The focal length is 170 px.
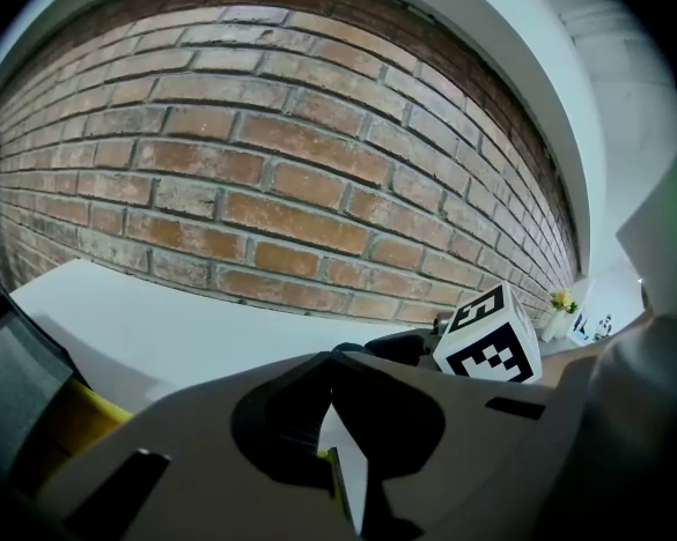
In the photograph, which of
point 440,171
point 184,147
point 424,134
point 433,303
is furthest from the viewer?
point 433,303

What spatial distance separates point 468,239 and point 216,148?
50.4 cm

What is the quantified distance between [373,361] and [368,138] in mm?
291

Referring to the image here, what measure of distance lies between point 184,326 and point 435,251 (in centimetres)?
45.1

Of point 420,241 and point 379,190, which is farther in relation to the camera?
point 420,241

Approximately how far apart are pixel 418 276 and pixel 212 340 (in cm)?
37.4

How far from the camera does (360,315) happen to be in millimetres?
345

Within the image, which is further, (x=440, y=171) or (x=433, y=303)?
(x=433, y=303)

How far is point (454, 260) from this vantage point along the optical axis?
35.7cm

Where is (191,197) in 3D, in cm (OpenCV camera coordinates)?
(-21.6, -11.0, 19.7)

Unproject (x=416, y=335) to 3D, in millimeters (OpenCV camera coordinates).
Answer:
(102, 86, 213)

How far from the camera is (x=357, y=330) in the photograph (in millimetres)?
327

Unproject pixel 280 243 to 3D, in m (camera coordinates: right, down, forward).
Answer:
(-0.089, -0.042, 0.257)

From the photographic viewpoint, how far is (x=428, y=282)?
359 millimetres

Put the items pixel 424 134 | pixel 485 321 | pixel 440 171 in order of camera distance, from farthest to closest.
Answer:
pixel 440 171
pixel 424 134
pixel 485 321

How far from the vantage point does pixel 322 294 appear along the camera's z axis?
307 millimetres

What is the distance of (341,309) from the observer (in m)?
0.329

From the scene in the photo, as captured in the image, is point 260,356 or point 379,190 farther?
point 379,190

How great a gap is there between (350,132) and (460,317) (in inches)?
10.92

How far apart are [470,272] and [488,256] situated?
80 mm

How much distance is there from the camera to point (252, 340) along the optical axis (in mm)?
217

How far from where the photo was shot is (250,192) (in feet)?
0.721

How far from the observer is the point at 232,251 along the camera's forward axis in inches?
9.55
